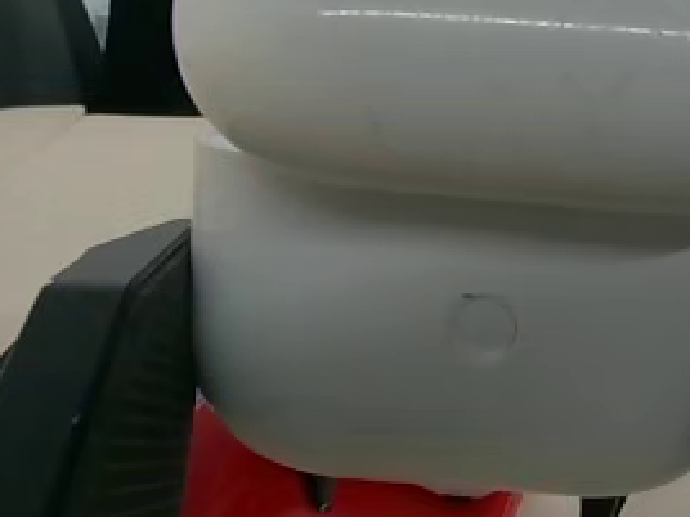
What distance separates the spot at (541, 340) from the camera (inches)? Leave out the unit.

3.3

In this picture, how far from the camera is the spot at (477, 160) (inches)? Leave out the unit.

3.0

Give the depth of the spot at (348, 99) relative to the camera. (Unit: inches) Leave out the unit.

3.0

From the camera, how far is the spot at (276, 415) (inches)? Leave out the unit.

3.5

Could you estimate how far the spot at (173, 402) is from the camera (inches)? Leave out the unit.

3.4

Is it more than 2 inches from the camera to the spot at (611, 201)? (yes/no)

yes

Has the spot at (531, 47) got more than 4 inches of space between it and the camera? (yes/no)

no

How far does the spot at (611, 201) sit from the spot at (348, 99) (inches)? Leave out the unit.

0.9

